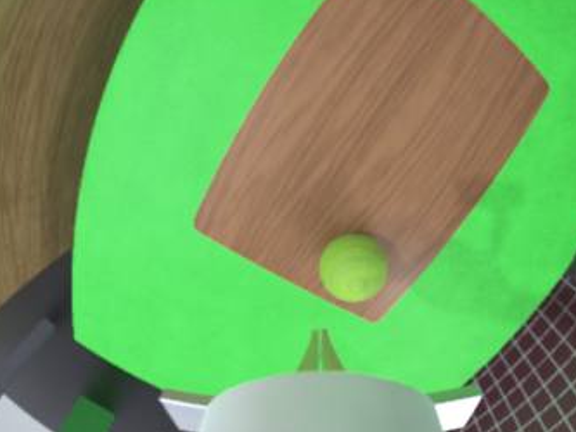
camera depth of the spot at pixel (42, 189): 42.9 cm
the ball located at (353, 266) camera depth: 24.8 cm
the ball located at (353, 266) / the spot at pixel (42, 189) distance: 56.7 cm
